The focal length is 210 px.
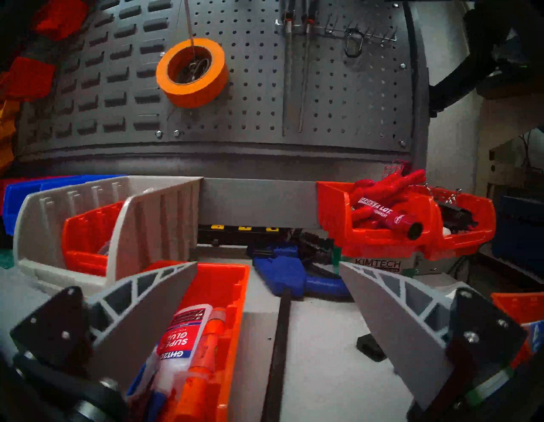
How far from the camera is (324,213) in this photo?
322 millimetres

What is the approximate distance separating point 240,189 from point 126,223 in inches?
8.07

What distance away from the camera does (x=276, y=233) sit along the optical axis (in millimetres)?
472

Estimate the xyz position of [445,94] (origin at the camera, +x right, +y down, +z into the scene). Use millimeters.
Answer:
(308, -199, 294)

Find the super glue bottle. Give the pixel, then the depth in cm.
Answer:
(182, 338), 15.9 cm

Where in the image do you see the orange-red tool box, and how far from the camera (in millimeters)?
(238, 305), 146 millimeters

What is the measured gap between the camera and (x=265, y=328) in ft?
0.748

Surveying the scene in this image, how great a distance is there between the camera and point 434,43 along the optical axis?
16.27 inches

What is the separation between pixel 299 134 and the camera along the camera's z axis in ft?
1.196

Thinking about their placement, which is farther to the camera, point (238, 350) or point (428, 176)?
point (428, 176)

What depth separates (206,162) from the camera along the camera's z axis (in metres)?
0.380

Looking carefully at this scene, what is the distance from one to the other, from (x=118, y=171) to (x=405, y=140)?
0.564 m

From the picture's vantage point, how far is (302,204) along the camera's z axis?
35.7 cm

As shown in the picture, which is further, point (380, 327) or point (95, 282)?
point (95, 282)

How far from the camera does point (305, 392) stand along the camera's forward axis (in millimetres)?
148

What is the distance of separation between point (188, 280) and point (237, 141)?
31.4 cm

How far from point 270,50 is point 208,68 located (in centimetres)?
11.8

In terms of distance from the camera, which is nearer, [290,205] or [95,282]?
[95,282]

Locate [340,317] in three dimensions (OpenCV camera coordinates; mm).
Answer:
(91, 136, 248)
